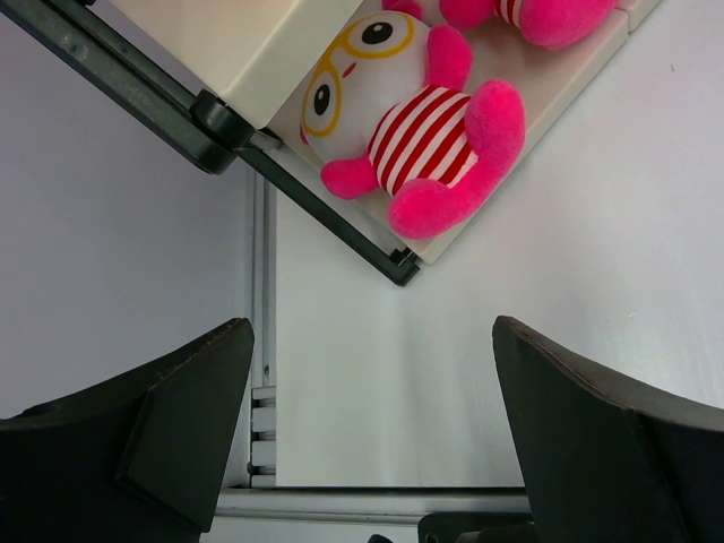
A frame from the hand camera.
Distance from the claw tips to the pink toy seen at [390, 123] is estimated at 18.6 centimetres.
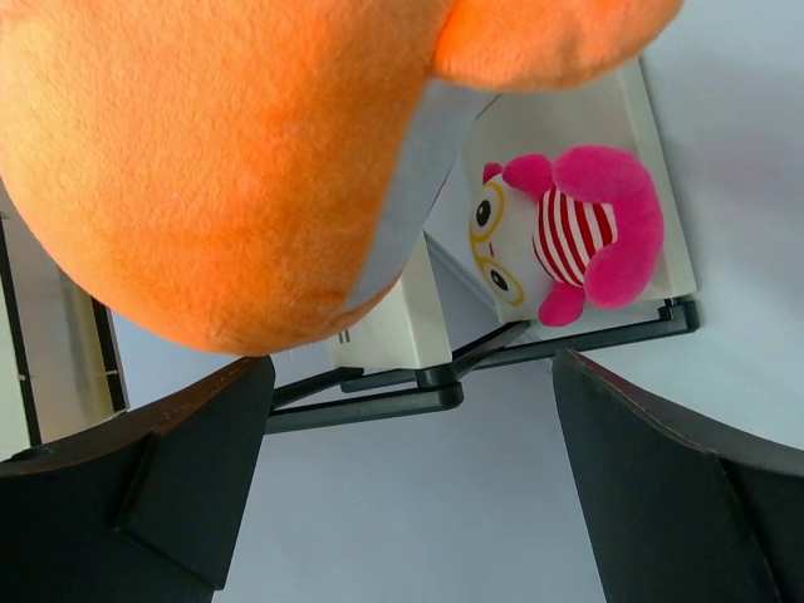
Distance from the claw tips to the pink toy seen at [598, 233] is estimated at 23.0 centimetres.
